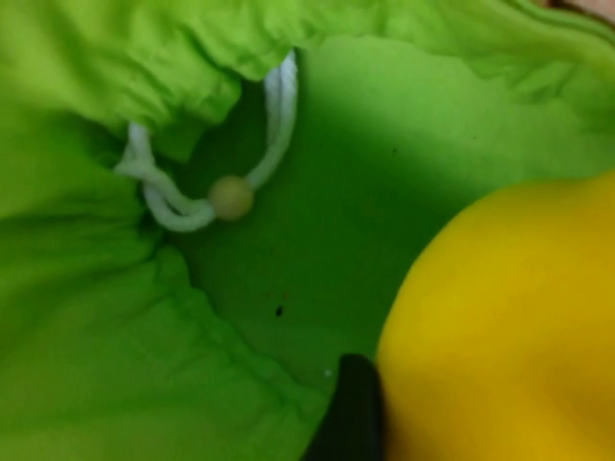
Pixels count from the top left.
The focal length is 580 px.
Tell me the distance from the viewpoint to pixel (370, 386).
98 millimeters
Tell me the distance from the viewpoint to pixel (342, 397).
96 millimeters
